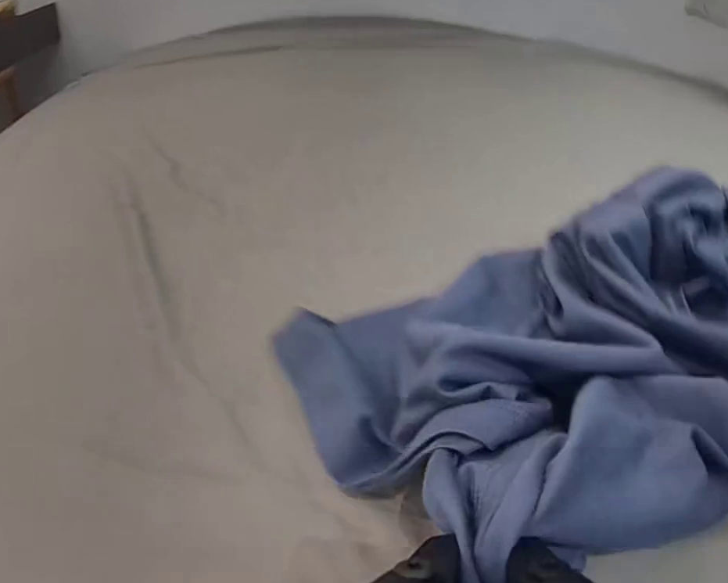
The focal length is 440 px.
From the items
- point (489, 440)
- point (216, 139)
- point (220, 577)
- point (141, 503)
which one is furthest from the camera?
point (216, 139)

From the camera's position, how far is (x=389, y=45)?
869 mm

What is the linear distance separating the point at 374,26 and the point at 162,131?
0.716 meters

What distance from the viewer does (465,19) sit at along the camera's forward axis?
1097 millimetres

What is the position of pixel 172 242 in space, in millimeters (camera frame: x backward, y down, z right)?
(-339, -40, -153)

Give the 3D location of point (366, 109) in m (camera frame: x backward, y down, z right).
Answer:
(-0.544, -0.230, -0.006)

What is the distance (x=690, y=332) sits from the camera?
0.155m

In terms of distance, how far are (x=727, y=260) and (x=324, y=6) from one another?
4.126ft

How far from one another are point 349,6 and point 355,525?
4.259ft

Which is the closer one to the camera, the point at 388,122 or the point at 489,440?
the point at 489,440

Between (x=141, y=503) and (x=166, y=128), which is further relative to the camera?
(x=166, y=128)

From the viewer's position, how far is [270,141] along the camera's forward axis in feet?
1.563

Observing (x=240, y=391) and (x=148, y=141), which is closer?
(x=240, y=391)

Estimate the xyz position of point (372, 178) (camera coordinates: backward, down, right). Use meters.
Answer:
(-0.396, -0.101, 0.005)

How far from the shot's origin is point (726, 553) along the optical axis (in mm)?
127

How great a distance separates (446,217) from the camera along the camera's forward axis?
0.345m

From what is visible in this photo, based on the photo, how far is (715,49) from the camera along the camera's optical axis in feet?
3.187

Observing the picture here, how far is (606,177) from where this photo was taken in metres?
0.408

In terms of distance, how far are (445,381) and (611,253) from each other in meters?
0.109

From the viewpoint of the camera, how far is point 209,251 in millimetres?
327

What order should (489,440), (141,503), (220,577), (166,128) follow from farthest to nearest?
(166,128), (141,503), (220,577), (489,440)

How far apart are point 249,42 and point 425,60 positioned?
1.500 ft

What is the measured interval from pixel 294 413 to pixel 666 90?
1046mm
